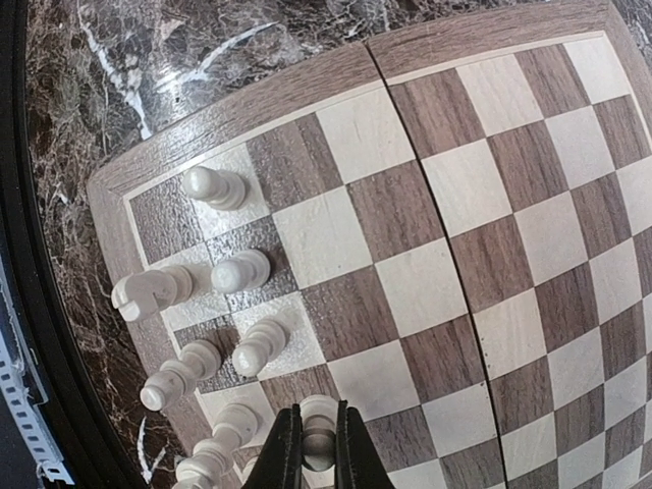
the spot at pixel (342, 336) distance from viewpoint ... 13 centimetres
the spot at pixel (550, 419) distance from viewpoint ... 12 centimetres
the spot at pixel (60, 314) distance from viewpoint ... 18 centimetres
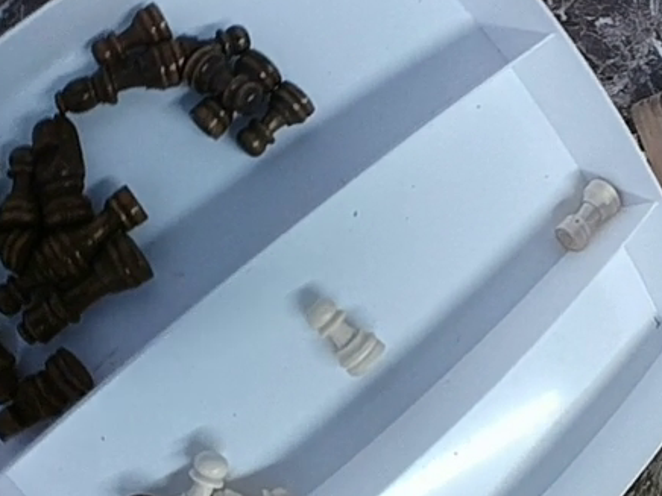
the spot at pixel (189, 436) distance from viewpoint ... 16 centimetres
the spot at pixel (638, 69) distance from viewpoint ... 24 centimetres
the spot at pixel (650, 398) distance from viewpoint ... 20 centimetres
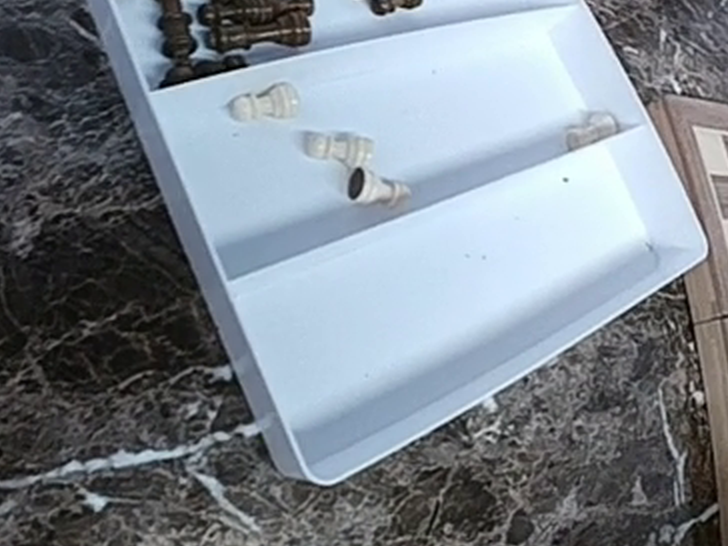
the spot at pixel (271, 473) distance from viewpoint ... 26 centimetres
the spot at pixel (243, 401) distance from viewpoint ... 27 centimetres
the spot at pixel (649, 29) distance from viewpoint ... 46 centimetres
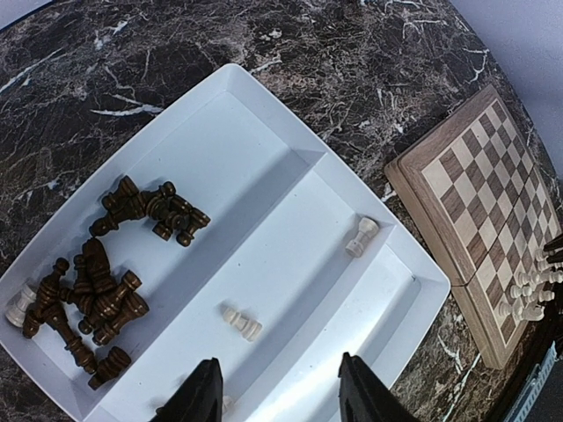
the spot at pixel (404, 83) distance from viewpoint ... 32 centimetres
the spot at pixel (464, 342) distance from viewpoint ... 27 centimetres
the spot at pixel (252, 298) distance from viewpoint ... 22 centimetres
